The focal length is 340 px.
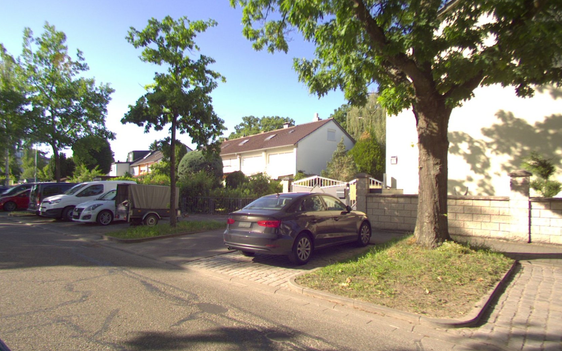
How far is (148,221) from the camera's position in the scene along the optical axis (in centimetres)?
1230

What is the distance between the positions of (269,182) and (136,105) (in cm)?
1069

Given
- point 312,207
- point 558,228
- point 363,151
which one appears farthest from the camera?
point 363,151

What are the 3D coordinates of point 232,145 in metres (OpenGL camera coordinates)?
(-6.47, 3.86, -44.05)

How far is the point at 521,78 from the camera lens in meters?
6.21

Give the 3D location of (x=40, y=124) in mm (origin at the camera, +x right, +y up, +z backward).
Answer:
(-12526, 2609, -16736)

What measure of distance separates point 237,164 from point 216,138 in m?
26.5

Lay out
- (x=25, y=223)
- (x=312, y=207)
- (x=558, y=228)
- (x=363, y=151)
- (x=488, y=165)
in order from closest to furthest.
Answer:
1. (x=312, y=207)
2. (x=558, y=228)
3. (x=488, y=165)
4. (x=25, y=223)
5. (x=363, y=151)

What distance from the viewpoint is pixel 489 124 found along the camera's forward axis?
1174 cm

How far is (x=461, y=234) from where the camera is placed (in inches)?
294

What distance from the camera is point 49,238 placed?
957 centimetres

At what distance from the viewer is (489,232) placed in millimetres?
9230

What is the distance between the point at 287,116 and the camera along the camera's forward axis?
7580 centimetres

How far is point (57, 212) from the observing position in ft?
46.1

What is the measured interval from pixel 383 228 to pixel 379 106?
27.9 metres

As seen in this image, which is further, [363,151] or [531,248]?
[363,151]

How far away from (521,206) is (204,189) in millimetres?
14041

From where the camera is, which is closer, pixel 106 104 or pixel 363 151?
pixel 106 104

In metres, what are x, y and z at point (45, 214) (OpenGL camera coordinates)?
(-10.50, -1.67, -14.34)

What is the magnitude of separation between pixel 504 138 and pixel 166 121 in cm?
1121

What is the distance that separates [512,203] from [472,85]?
4611 mm

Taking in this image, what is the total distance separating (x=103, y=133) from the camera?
64.6ft

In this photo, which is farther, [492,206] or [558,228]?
[492,206]
